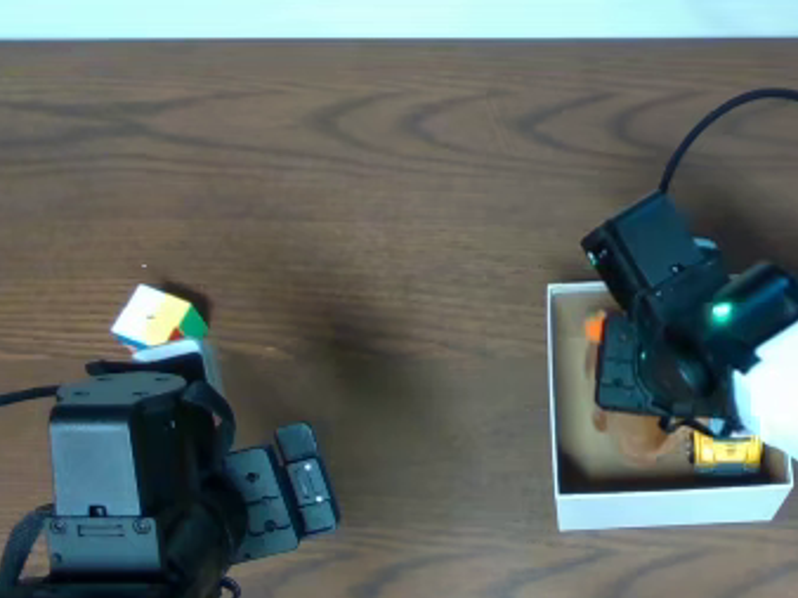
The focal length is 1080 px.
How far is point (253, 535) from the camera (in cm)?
61.3
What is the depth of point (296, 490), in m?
0.63
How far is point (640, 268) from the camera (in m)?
0.64
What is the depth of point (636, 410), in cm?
76.1
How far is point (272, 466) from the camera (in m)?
0.60
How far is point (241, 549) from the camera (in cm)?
61.6
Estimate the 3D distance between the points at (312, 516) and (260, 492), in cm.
3.8
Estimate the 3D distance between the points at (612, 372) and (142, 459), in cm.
35.6
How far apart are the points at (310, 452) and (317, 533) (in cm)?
4.8
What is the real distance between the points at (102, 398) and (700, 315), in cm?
30.3
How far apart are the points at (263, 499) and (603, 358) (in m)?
0.26
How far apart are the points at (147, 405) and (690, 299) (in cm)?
31.1
